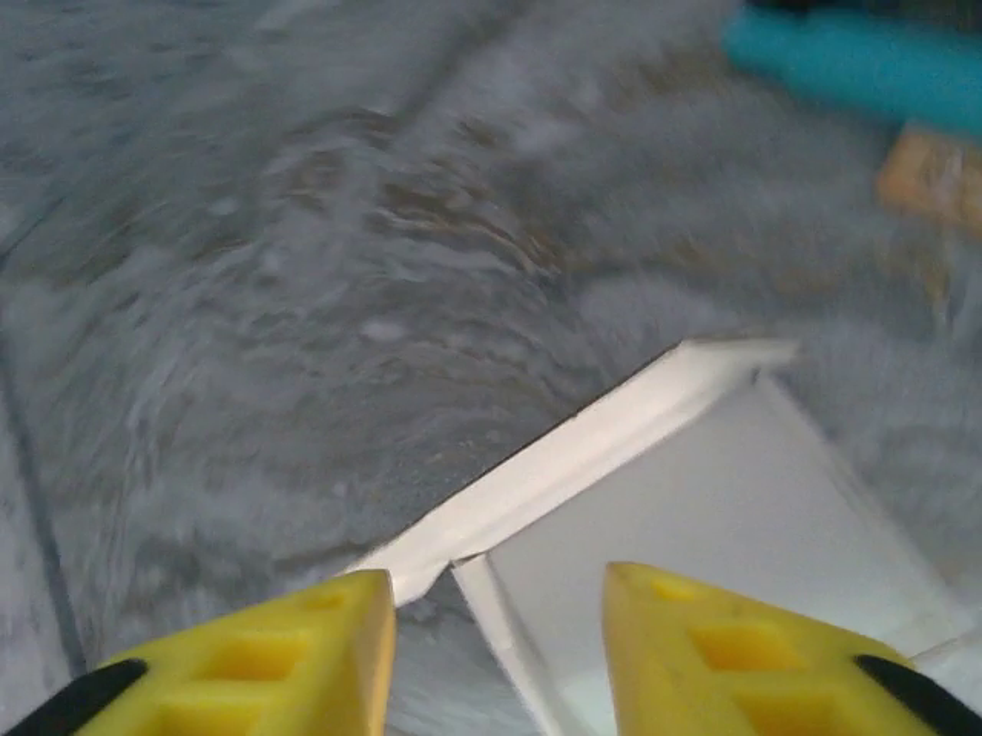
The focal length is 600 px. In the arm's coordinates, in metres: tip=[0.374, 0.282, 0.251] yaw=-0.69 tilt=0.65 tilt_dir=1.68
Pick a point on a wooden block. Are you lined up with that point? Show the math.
Wooden block: pixel (932, 172)
Going straight down, the gripper lands at: (723, 433)
Error right in the image ≈ 0.086 m
Error up in the image ≈ 0.113 m
Image right, in the arm's axes = (cos(yaw), sin(yaw)) = (cos(-0.69), sin(-0.69)) = (0.771, -0.637)
Image up, in the arm's axes = (-sin(yaw), cos(yaw)) = (0.637, 0.771)
Move = error right × image right + error up × image up = 0.086 × (0.771, -0.637) + 0.113 × (0.637, 0.771) = (0.138, 0.032) m
New position = tip + move = (0.374, 0.282) + (0.138, 0.032) = (0.512, 0.314) m
Distance to move = √(0.138² + 0.032²) = 0.142 m
Lined up (within 0.02 m)? 0.142 ≥ 0.02, so no
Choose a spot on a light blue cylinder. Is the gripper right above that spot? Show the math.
Light blue cylinder: pixel (895, 69)
Going straight down, the gripper lands at: (723, 433)
Error right in the image ≈ 0.073 m
Error up in the image ≈ 0.152 m
Image right, in the arm's axes = (cos(yaw), sin(yaw)) = (cos(-0.69), sin(-0.69)) = (0.771, -0.637)
Image up, in the arm's axes = (-sin(yaw), cos(yaw)) = (0.637, 0.771)
Move = error right × image right + error up × image up = 0.073 × (0.771, -0.637) + 0.152 × (0.637, 0.771) = (0.153, 0.071) m
New position = tip + move = (0.374, 0.282) + (0.153, 0.071) = (0.527, 0.353) m
Distance to move = √(0.153² + 0.071²) = 0.169 m
Lined up (within 0.02 m)? 0.169 ≥ 0.02, so no
